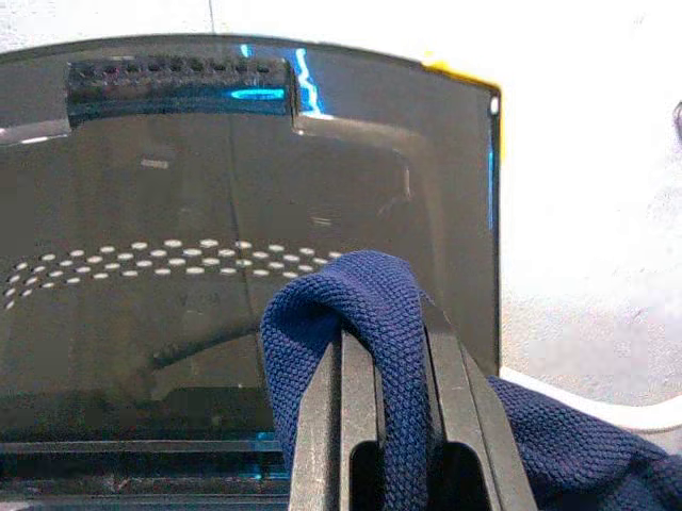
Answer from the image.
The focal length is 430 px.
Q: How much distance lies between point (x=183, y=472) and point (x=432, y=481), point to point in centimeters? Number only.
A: 28.8
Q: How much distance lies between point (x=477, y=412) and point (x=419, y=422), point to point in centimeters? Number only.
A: 1.0
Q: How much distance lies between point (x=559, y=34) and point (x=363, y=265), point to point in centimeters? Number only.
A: 47.2
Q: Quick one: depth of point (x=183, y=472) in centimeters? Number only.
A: 30.1
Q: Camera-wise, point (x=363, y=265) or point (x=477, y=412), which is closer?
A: point (x=477, y=412)
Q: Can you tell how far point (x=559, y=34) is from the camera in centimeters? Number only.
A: 44.7
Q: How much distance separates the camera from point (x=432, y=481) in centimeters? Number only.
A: 6.9
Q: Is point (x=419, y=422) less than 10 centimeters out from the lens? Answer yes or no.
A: yes
